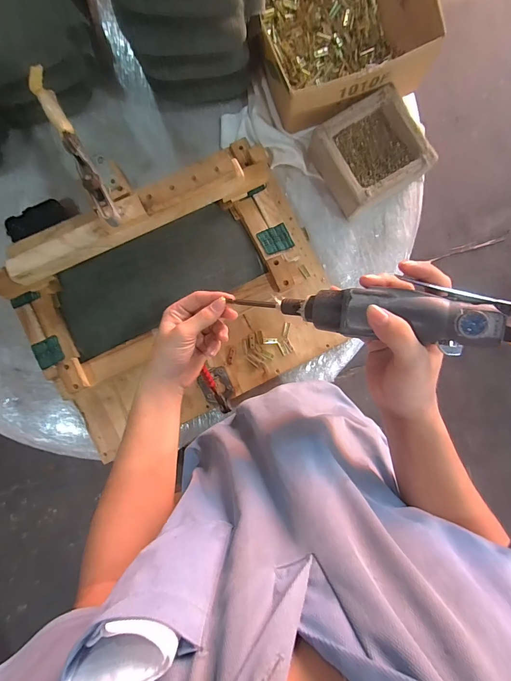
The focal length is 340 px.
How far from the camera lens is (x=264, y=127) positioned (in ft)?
2.147

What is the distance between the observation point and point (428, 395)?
1.054ft

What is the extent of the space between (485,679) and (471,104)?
216.6cm

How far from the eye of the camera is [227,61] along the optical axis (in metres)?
0.571

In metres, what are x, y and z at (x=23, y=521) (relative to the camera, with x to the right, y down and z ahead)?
(-0.985, 0.772, 1.435)

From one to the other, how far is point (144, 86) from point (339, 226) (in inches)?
19.23

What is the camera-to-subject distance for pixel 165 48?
1.765ft

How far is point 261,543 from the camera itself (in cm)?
23.1

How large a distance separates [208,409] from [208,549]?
1.362 feet

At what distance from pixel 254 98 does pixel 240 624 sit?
80.5 cm

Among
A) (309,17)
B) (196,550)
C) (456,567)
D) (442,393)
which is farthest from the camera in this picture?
(442,393)

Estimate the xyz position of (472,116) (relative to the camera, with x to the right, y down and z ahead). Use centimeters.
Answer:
(104.9, -108.1, 162.9)

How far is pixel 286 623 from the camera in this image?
0.567 ft

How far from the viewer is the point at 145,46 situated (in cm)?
54.0

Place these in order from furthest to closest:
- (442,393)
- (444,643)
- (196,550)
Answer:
(442,393)
(196,550)
(444,643)

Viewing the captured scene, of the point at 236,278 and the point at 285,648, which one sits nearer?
the point at 285,648

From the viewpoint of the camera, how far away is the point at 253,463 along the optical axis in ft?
1.162

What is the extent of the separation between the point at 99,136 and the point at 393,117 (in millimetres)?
583

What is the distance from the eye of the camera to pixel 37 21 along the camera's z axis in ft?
1.668

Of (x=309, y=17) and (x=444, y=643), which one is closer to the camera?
(x=444, y=643)

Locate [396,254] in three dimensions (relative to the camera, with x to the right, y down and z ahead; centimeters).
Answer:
(29.1, -17.8, 69.4)

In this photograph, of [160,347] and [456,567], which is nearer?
[456,567]

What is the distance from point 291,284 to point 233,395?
0.236 meters
